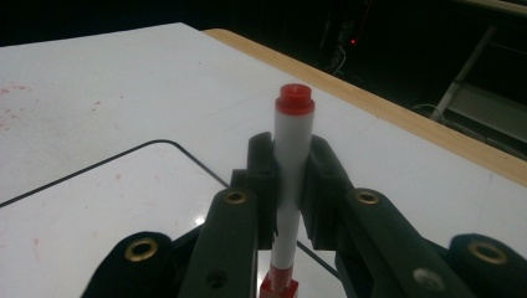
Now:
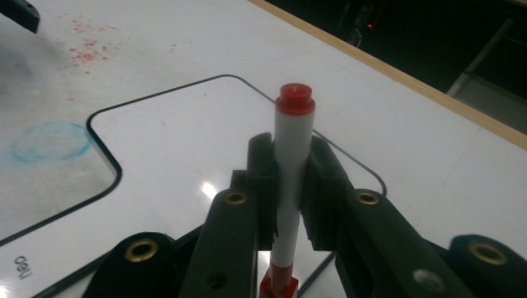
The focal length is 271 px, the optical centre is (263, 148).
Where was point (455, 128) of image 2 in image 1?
[460, 179]
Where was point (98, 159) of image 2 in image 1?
out of view
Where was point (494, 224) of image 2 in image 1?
out of view
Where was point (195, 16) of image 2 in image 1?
[137, 61]
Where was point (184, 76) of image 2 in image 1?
[98, 149]
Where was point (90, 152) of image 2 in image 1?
out of view
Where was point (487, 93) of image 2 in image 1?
[481, 101]
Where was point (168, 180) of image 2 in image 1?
out of view
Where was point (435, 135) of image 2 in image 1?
[437, 196]
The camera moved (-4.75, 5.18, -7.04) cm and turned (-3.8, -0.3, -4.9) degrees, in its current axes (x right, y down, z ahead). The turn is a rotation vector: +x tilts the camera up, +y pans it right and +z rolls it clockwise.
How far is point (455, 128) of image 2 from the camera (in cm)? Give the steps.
Match in image 1: (460, 179)
Lens distortion: small
Corrected for the turn = (460, 179) rotated by (3.8, 0.3, 4.9) degrees = (458, 178)
Disparity in y = 178 - 128 = 50 px
Pixels from centre = 178 - 148 = 30 px
Depth = (focal length * move down - pixels from centre * move ahead) / disparity = (271 * 5.18 - 30 * (-7.04)) / 50 = (1403.78 - (-211.2)) / 50 = 1614.98 / 50 = 32.3 cm
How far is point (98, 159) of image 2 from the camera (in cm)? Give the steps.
Match in image 1: out of view, so can't triangulate
Estimated depth ≈ 19.2 cm
